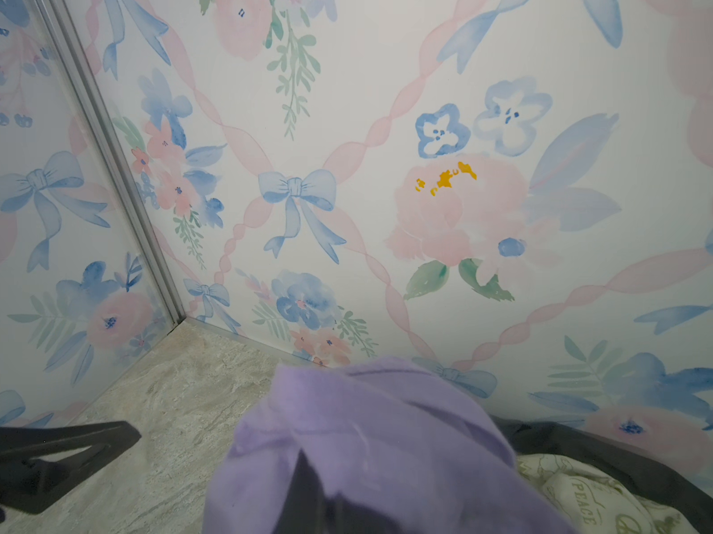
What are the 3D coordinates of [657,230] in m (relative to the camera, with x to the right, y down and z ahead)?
(0.322, -0.037, 0.358)

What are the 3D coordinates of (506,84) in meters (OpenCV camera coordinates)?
(0.156, -0.182, 0.334)

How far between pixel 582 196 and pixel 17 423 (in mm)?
951

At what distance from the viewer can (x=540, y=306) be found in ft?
1.46

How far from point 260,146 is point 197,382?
474 millimetres

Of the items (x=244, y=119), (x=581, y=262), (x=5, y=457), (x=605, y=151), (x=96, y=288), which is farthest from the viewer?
(x=96, y=288)

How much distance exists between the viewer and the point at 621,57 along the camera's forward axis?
300 millimetres

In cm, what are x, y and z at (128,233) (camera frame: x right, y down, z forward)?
(-51.5, -7.1, 62.8)

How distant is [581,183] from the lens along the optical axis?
1.173ft

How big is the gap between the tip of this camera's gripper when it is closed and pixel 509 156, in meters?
0.37

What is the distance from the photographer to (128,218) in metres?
0.61

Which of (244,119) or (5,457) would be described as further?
(244,119)

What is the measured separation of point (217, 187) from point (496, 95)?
0.45m

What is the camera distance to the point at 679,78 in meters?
0.30

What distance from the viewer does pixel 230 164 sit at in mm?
496

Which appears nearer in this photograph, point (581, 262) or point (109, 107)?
point (581, 262)

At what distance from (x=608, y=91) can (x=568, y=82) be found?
34 mm

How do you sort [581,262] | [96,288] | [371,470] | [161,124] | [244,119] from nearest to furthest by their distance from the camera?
1. [371,470]
2. [581,262]
3. [244,119]
4. [161,124]
5. [96,288]

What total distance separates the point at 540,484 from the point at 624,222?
0.36 meters

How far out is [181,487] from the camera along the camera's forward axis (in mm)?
458

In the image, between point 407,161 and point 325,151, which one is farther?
point 325,151

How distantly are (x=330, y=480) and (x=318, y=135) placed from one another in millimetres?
423

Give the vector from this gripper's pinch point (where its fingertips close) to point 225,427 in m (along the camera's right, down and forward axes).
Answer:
(-0.235, 0.230, 0.443)

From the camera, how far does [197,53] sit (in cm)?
41.8

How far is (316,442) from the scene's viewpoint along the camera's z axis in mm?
80

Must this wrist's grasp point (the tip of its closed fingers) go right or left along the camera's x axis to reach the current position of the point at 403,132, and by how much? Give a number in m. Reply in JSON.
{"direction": "right", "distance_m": 0.067}

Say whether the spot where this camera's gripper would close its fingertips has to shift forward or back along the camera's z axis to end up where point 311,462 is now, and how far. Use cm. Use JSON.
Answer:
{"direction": "back", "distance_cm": 2.0}
